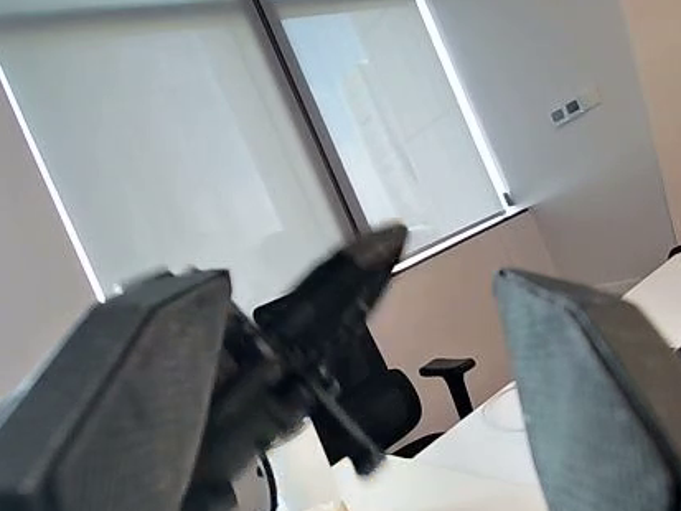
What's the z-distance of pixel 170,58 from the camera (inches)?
77.5
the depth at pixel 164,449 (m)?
0.077
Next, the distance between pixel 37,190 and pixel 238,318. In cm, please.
165.1
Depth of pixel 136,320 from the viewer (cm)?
7.3
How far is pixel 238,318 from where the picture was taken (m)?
0.192
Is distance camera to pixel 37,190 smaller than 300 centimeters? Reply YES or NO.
YES
